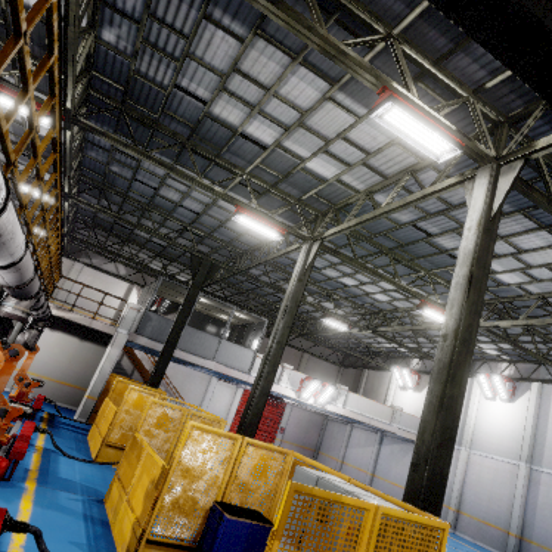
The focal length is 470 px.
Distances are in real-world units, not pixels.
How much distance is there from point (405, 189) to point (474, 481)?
61.4 feet

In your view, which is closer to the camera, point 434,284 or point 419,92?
point 419,92

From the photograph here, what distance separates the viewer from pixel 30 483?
35.3 ft

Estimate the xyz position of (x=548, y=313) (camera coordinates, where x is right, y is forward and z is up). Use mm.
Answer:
(10357, 16793, -1397)

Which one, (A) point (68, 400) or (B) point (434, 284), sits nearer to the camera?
(B) point (434, 284)

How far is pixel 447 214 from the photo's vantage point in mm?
12653

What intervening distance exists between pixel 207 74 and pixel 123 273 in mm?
26322

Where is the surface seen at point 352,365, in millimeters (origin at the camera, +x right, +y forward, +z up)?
(6517, 39202, -7280)

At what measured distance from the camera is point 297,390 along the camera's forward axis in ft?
86.4

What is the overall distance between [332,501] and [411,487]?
2.91 meters

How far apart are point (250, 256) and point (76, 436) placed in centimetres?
952

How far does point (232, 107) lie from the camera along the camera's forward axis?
1166 cm

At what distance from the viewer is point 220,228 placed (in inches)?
814

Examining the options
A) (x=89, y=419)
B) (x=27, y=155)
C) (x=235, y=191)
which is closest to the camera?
(x=235, y=191)

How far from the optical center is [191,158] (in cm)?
1408

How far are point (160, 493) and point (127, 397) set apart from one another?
806 cm

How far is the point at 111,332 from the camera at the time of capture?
913 inches

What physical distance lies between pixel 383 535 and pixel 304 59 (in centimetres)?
816

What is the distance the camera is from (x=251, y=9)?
8.47m

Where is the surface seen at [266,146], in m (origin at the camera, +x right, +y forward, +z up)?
(-0.20, 12.86, 3.57)

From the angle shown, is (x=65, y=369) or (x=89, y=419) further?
(x=65, y=369)

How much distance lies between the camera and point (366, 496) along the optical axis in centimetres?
557

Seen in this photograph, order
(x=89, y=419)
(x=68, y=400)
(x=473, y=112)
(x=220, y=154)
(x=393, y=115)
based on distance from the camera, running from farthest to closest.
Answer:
(x=68, y=400)
(x=89, y=419)
(x=220, y=154)
(x=473, y=112)
(x=393, y=115)
